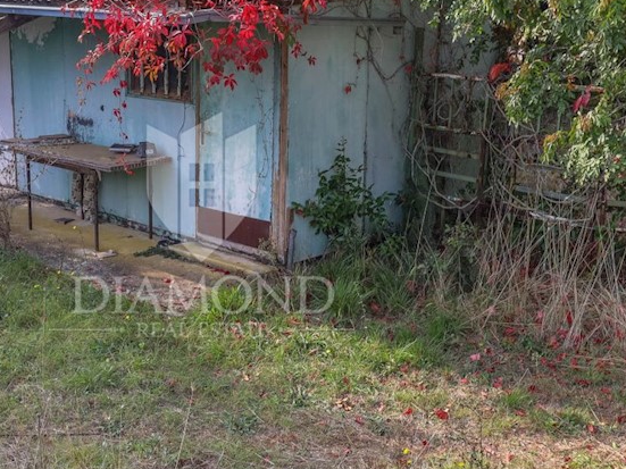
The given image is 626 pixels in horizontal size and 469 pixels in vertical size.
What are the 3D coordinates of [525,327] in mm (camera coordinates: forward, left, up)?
(6530, -1450, -644)

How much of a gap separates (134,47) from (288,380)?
283 centimetres

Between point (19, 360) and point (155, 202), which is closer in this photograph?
point (19, 360)

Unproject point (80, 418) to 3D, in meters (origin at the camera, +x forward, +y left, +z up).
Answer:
(4.93, 1.29, -1.02)

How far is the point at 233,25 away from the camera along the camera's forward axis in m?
7.03

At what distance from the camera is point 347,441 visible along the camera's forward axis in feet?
16.2

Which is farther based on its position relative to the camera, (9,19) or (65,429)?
(9,19)

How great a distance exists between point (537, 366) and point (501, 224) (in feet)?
5.38

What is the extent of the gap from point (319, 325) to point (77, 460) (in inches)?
111

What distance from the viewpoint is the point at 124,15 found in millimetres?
6587

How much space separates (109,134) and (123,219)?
0.88 meters

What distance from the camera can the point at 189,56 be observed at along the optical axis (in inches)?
308

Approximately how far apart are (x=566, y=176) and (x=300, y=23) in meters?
2.28

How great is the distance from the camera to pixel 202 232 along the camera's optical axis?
27.5 feet

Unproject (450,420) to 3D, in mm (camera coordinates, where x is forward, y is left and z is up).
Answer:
(5320, -768, -1059)

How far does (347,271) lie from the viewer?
733 centimetres

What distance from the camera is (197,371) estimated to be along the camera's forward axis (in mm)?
5754

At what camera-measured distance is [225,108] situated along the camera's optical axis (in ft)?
25.8

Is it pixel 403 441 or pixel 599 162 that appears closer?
pixel 403 441

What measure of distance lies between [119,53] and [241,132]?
141 cm

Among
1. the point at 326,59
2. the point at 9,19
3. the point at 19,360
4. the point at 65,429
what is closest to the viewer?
the point at 65,429

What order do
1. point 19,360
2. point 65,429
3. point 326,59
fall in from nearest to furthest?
point 65,429
point 19,360
point 326,59

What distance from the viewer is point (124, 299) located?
275 inches
